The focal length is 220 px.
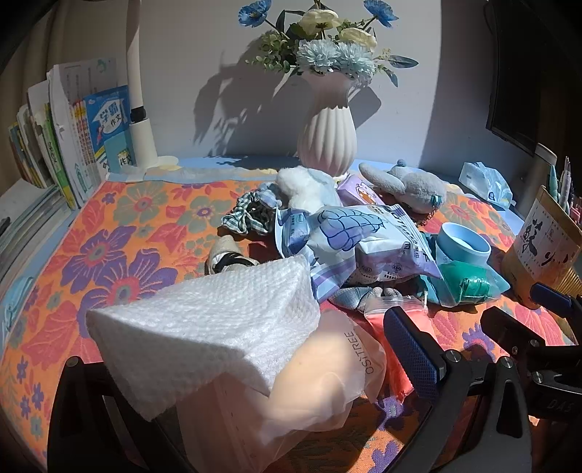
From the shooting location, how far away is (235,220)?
0.22m

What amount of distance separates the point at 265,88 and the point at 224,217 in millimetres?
301

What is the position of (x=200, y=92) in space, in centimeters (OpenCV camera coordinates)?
(-17.8, -30.4, 35.1)

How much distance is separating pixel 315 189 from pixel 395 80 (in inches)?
12.75

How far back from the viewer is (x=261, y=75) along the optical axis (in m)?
0.34

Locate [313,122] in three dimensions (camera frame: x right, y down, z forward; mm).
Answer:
(34, -168, 280)

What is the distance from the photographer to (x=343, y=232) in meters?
0.13

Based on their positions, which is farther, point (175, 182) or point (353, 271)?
point (175, 182)

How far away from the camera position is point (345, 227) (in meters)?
0.14

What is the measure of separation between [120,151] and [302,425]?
55.4 cm

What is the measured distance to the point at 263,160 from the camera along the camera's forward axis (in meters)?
0.41

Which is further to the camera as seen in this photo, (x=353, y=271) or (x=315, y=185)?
(x=315, y=185)

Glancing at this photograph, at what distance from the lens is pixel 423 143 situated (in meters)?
0.40

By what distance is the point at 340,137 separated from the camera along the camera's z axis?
0.28 metres

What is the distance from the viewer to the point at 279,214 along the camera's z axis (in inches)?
6.63

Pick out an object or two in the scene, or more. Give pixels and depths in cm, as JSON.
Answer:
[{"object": "white tissue pack", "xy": [232, 345], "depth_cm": 7.7}, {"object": "vase", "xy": [326, 134], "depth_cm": 27.9}]

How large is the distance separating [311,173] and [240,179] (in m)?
0.16

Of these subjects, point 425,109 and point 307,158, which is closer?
point 307,158
